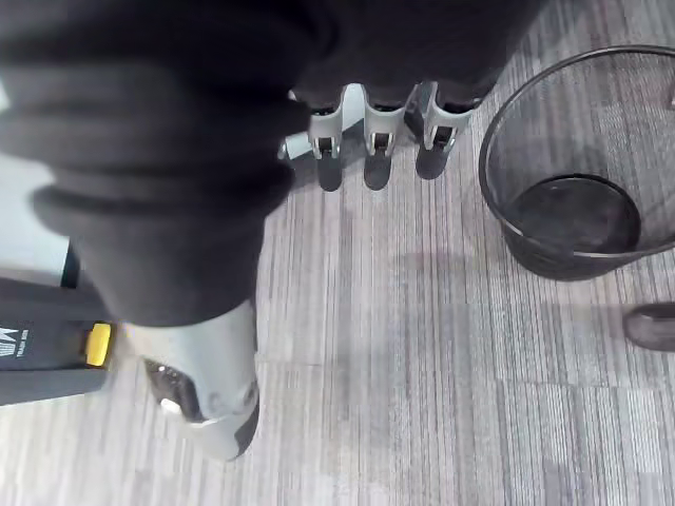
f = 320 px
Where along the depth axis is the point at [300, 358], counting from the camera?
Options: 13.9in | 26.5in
26.5in

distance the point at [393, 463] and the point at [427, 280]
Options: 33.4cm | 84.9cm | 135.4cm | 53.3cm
33.4cm

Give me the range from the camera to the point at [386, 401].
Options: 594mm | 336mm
594mm

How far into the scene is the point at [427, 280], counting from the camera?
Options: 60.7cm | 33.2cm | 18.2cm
60.7cm

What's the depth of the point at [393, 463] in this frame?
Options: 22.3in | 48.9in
22.3in

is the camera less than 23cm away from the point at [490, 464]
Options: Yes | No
No

